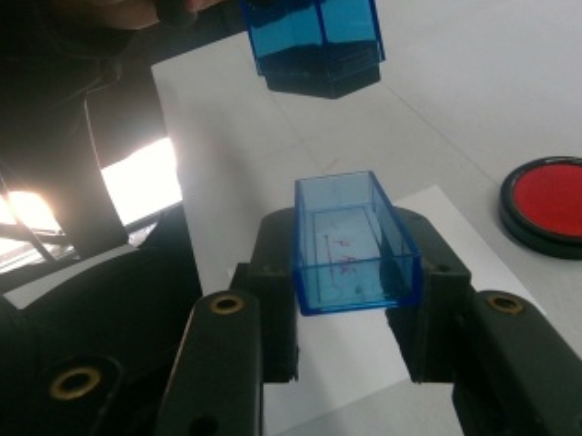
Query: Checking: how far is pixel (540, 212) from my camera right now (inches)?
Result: around 8.5 inches
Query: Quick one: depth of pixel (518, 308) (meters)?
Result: around 0.068 meters
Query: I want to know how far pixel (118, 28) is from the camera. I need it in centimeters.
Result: around 26.1 centimeters
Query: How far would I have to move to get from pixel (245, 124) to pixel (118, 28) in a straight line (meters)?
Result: around 0.130 meters
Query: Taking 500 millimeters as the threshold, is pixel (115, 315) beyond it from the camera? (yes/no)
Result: no
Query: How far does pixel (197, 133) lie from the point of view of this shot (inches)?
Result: around 14.7 inches
